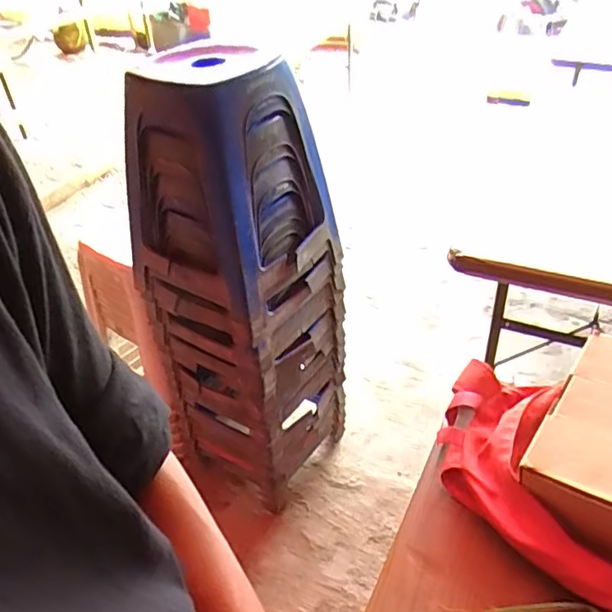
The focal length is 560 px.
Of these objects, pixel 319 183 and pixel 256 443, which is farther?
pixel 256 443

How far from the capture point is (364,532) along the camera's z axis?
1455 millimetres

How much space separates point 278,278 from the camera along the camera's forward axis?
109.7 centimetres

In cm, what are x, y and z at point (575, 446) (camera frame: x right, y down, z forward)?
(31.0, 16.2, 64.8)

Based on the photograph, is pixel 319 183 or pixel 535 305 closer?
pixel 319 183

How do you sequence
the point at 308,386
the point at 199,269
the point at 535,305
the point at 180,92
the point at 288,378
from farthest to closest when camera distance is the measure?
the point at 535,305
the point at 308,386
the point at 288,378
the point at 199,269
the point at 180,92

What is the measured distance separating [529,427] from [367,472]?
886mm

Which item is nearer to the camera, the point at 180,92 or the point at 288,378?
the point at 180,92

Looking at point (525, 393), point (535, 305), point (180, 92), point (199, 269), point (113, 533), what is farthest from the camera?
point (535, 305)

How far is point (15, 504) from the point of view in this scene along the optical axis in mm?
196

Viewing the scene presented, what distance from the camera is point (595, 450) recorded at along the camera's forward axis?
0.638 m

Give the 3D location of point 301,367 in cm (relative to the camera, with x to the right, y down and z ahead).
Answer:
(-1.0, 13.8, 127.5)

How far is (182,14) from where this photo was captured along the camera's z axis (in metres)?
2.356

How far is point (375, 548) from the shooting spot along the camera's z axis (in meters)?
1.421

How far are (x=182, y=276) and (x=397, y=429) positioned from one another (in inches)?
35.48

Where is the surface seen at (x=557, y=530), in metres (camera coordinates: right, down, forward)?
(0.283, 0.253, 0.635)

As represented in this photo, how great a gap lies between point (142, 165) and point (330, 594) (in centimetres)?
106.4

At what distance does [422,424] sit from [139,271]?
966 mm

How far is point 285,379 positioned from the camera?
4.184ft

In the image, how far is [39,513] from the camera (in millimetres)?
207

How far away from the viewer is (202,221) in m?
1.038

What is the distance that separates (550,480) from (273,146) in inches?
26.95

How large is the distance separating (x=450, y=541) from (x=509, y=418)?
0.175 m
